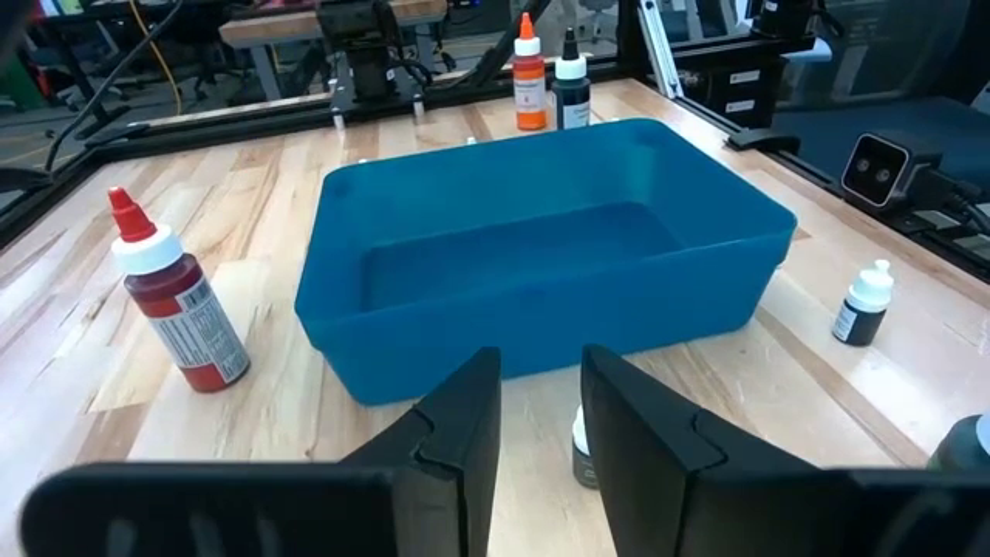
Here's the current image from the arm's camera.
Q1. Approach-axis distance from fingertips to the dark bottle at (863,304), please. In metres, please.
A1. 0.141 m

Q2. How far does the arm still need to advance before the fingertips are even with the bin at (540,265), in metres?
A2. 0.250 m

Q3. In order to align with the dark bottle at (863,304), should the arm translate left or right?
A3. right

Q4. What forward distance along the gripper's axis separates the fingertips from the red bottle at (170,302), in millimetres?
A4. 138 mm

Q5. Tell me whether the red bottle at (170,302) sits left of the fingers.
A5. yes

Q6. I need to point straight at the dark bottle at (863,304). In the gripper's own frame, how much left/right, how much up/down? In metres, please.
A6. 0.178 m right, 0.042 m down

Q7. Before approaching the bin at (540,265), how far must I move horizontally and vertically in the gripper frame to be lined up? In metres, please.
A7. 0.019 m right, 0.056 m down

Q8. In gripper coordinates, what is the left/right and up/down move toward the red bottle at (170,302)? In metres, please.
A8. 0.178 m left, 0.040 m down

